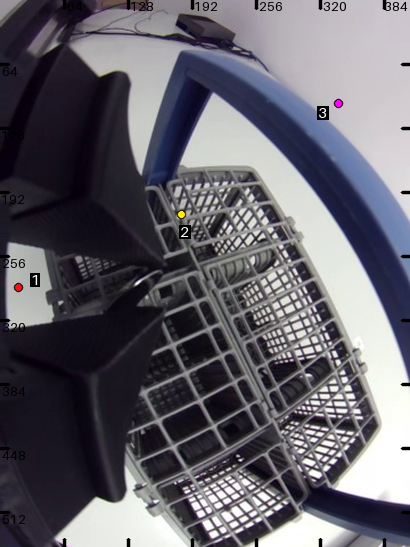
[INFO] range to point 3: 44.5 centimeters
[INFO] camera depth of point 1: 20.8 centimeters
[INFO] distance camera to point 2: 13.3 centimeters
